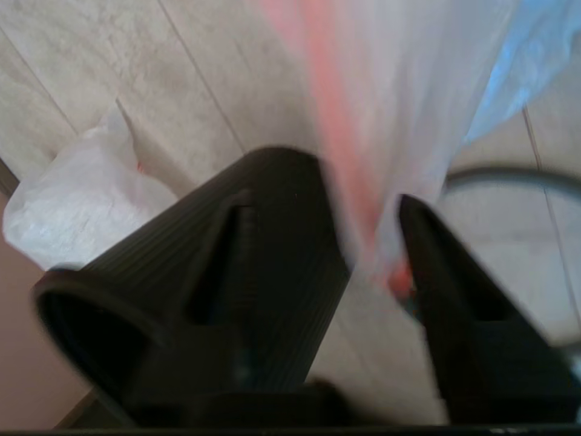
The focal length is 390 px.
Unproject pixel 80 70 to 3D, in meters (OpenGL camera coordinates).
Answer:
(-0.310, 0.218, -0.571)

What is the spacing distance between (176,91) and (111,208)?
0.603ft

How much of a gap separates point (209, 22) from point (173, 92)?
0.117 meters

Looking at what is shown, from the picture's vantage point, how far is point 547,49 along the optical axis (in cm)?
28.3

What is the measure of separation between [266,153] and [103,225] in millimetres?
268

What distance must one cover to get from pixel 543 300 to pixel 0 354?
0.944m

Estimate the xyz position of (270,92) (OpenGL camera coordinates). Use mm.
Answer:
(-22, 140, -432)

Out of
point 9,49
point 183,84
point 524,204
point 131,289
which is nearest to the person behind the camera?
point 131,289

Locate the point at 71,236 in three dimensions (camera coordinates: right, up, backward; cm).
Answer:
(-31.1, -2.6, -55.0)

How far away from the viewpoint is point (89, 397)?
881 millimetres

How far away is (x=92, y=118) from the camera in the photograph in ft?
2.021

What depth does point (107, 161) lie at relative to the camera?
1.751 feet

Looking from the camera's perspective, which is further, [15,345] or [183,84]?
[15,345]

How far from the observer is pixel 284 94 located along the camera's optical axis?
42.1 centimetres

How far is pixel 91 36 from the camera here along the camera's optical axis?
0.520m

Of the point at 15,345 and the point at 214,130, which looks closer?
the point at 214,130

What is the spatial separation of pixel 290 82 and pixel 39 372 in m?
0.813

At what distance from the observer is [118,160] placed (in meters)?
0.545

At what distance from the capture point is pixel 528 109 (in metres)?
0.314

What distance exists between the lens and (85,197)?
1.742ft

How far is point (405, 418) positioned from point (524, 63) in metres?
0.604

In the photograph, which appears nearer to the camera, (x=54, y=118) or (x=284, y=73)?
(x=284, y=73)

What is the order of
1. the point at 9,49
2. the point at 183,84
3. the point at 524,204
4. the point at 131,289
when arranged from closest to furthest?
the point at 131,289, the point at 524,204, the point at 183,84, the point at 9,49
